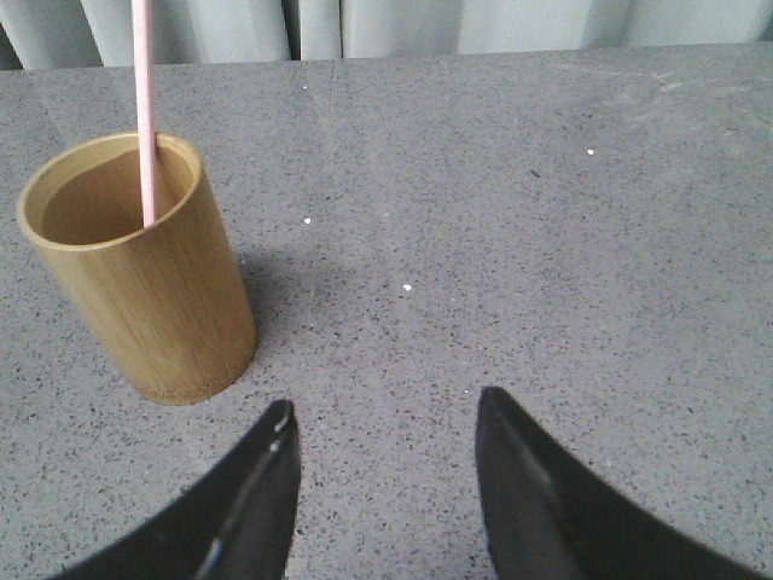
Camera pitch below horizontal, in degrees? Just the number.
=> 49
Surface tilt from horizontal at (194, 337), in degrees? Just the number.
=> 88
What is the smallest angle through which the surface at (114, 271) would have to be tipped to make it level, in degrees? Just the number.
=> 89
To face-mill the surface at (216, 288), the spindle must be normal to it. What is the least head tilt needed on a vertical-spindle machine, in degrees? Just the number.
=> 89
